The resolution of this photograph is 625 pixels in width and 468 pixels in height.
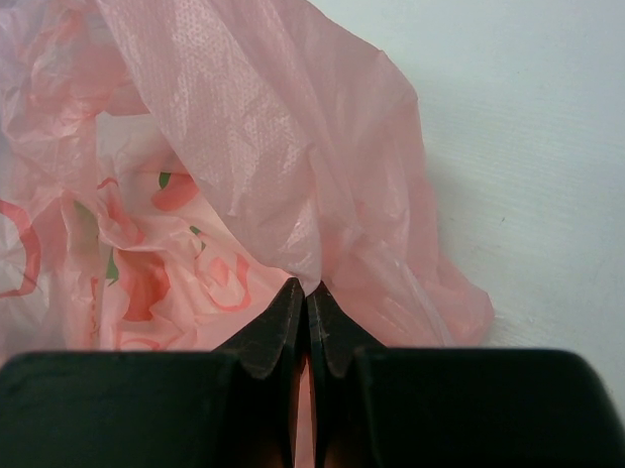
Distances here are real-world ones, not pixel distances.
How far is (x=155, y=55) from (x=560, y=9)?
0.24 m

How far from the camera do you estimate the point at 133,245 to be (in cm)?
24.0

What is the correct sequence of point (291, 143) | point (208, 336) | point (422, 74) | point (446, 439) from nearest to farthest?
1. point (446, 439)
2. point (291, 143)
3. point (208, 336)
4. point (422, 74)

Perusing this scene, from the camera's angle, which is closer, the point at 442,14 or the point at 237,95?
the point at 237,95

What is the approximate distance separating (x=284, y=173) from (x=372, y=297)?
0.219 ft

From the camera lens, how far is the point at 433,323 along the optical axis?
0.17 meters

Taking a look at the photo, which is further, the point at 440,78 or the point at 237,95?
the point at 440,78

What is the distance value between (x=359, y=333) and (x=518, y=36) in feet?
0.79

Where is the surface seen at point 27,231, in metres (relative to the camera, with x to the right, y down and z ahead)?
(-0.179, -0.002, 0.243)

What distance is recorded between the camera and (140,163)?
242 mm

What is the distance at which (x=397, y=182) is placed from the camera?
0.18 m

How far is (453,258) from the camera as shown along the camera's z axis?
214mm

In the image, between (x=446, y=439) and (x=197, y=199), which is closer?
(x=446, y=439)

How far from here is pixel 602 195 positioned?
198 mm

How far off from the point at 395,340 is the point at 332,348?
90 mm

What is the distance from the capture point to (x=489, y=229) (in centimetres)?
21.3

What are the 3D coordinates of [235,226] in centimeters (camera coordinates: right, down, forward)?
(-2.4, -0.2, 12.6)

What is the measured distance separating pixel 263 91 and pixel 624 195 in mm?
184

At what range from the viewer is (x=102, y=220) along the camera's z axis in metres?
0.24

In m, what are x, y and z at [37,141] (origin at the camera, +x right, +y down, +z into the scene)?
(-0.166, -0.056, 0.234)

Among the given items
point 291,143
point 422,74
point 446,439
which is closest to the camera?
point 446,439

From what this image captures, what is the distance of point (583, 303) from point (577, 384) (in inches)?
7.38

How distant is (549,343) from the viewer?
0.18 meters
